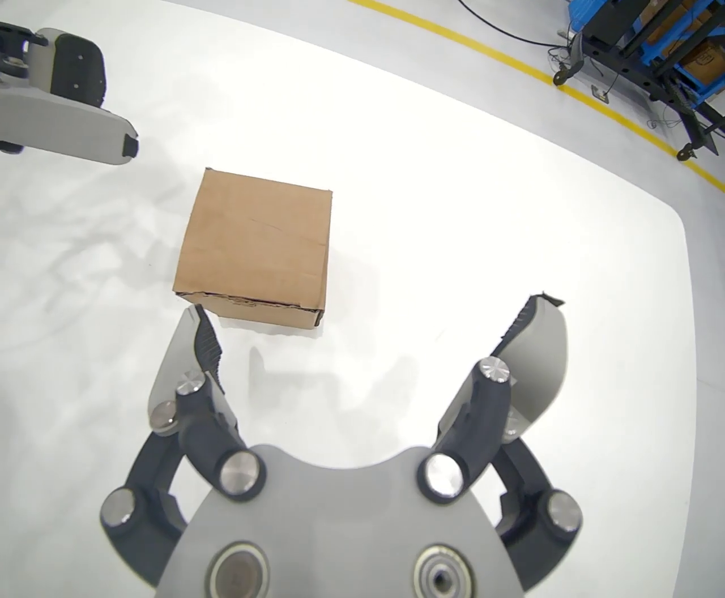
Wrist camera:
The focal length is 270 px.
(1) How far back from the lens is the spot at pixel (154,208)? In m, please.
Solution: 0.237 meters
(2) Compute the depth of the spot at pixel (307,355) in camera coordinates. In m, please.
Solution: 0.228 meters
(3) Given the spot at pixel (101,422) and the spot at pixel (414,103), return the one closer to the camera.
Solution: the spot at pixel (101,422)
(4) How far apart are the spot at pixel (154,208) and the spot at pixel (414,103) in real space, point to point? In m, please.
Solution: 0.301 meters
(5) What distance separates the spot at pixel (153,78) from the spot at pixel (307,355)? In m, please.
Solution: 0.327 meters
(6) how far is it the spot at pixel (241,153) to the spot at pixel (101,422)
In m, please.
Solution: 0.253 meters
